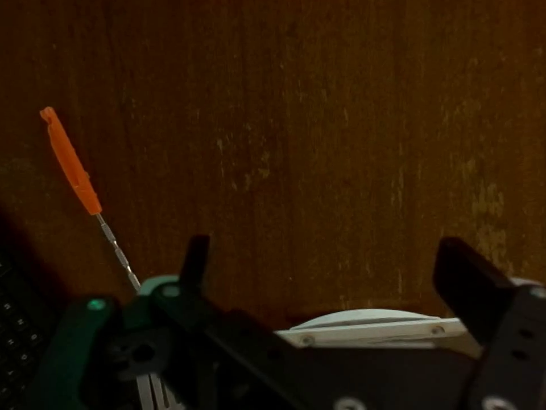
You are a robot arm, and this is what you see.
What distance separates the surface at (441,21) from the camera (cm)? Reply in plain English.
It's roughly 38.3 centimetres from the lens.

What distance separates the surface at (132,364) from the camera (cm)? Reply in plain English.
It's roughly 11.2 centimetres from the lens.

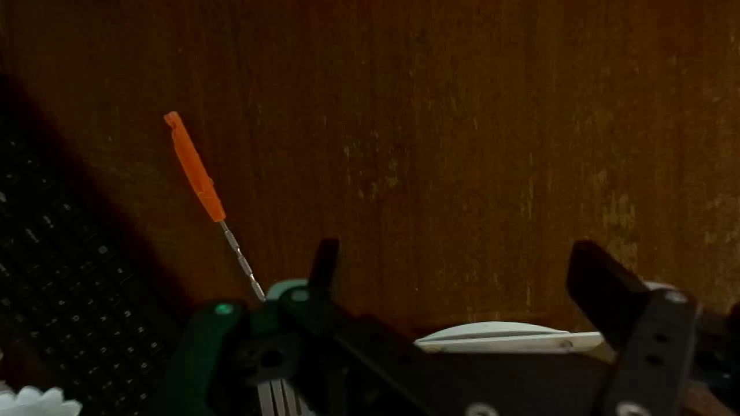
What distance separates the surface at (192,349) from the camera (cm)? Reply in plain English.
It's roughly 9.3 centimetres from the lens.

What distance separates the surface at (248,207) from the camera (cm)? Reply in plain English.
It's roughly 39.2 centimetres from the lens.

